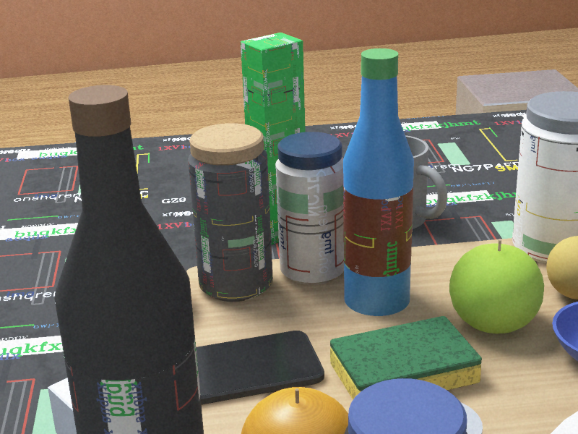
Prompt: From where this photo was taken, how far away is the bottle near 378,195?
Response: The bottle near 378,195 sits 0.793 metres from the camera.

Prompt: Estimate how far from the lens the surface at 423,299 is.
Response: From the viewpoint of this photo, the surface at 423,299 is 0.869 metres away.

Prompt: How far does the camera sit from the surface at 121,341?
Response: In camera coordinates, the surface at 121,341 has a depth of 0.509 metres.

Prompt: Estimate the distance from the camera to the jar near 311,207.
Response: The distance from the camera to the jar near 311,207 is 0.855 metres.

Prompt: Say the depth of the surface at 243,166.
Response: From the lens, the surface at 243,166 is about 0.815 metres away.

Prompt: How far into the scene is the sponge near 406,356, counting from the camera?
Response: From where the picture was taken, the sponge near 406,356 is about 0.748 metres away.

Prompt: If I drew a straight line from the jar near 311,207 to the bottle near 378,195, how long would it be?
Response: The real-world distance between the jar near 311,207 and the bottle near 378,195 is approximately 0.083 metres.

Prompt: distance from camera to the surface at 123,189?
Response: In camera coordinates, the surface at 123,189 has a depth of 0.498 metres.

